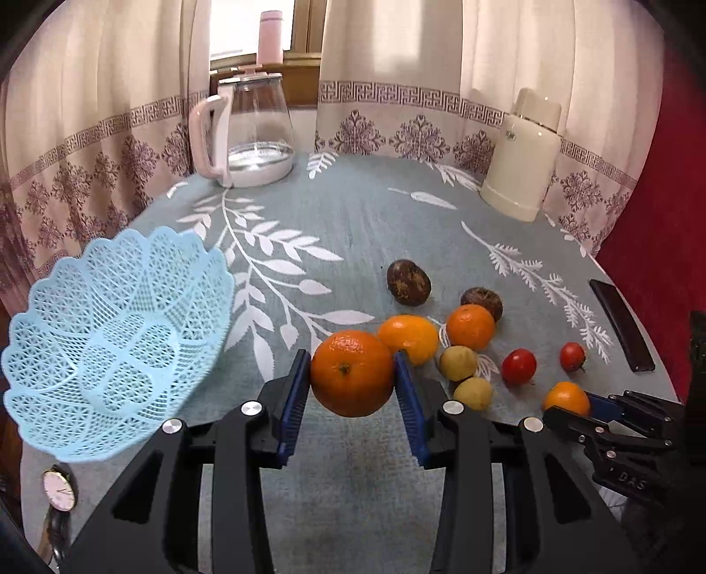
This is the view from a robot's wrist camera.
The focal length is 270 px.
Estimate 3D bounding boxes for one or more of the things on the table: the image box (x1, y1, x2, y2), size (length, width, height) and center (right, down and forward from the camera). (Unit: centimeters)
- red cherry tomato: [501, 348, 537, 386], [2.6, 2.2, 2.4], [12.9, 6.5, 17.9] cm
- dark brown round fruit: [387, 260, 432, 306], [3.8, 3.2, 2.6], [4.8, -0.1, 23.5] cm

